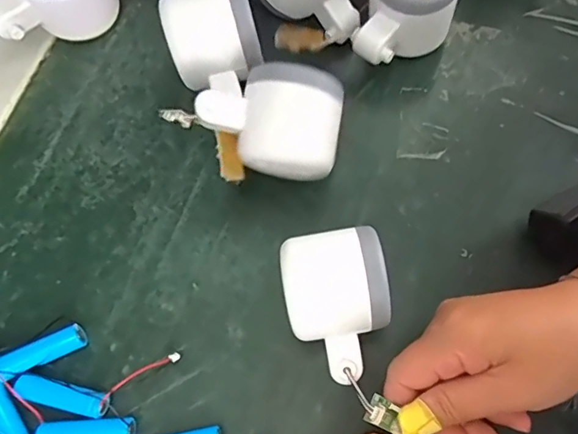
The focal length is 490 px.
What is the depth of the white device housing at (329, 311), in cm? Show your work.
Edge pixels: (343, 228), (342, 385)
Actual size ≈ 9.0 cm
Apparent size = sqrt((343 - 342)^2 + (385 - 228)^2) = 157 px
Distance = focal length * actual size / apparent size = 490 * 9.0 / 157 = 28.1 cm
